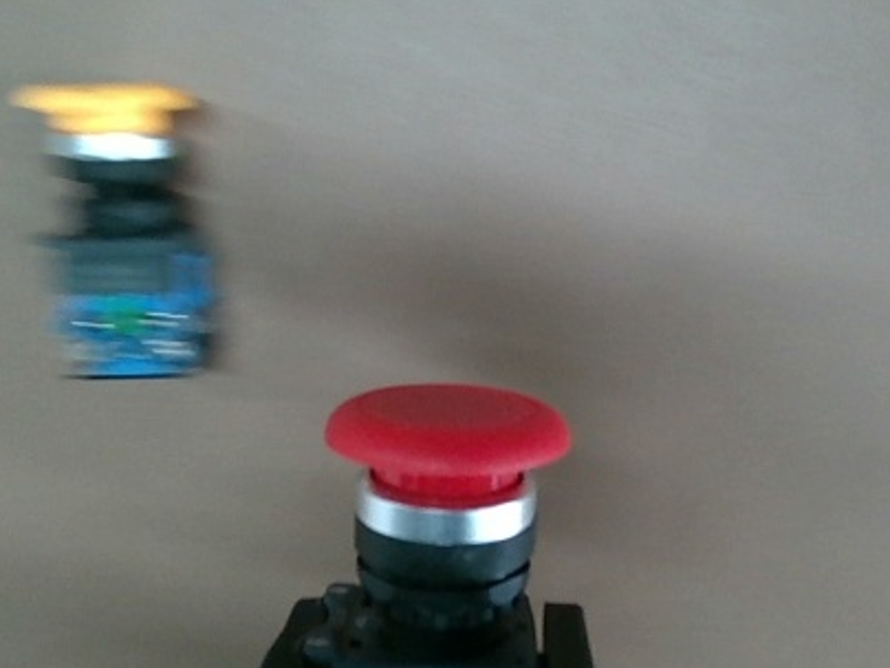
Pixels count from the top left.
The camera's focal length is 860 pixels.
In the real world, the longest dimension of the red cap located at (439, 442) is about 40 millimeters.
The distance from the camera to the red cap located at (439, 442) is 136 millimeters.
